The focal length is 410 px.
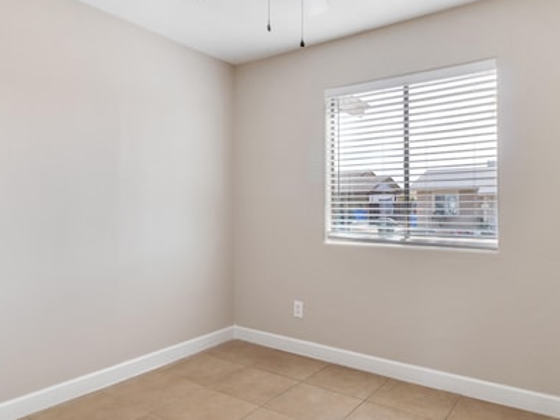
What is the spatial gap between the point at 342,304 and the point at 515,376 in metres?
1.19

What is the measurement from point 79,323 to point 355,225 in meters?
2.12

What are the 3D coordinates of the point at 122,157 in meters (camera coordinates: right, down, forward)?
(-1.14, -0.37, 2.88)

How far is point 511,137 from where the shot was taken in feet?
8.61

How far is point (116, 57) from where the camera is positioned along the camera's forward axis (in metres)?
2.83

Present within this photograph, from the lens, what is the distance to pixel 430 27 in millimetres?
2894

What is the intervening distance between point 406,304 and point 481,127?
4.24ft

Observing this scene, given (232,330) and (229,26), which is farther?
(232,330)

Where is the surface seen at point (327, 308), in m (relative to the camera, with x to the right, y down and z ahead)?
(0.37, 0.80, 3.33)

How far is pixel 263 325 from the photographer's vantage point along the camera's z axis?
3.69 m

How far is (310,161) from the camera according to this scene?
344 centimetres

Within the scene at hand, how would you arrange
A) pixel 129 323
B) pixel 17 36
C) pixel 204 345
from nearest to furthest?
pixel 17 36, pixel 129 323, pixel 204 345

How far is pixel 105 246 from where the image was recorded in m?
2.76

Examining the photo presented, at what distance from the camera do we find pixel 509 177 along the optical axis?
2629 millimetres

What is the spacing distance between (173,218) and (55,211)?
96 cm

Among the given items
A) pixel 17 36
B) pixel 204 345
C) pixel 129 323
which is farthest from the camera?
pixel 204 345

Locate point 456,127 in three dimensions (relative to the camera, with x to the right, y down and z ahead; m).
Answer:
(1.17, -0.55, 2.84)

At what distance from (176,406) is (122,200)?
4.69 feet

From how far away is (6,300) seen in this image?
7.33ft

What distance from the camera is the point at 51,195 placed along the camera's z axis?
2446 mm

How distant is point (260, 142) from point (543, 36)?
213 centimetres

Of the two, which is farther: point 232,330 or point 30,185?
point 232,330

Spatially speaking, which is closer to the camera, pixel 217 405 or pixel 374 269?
pixel 217 405
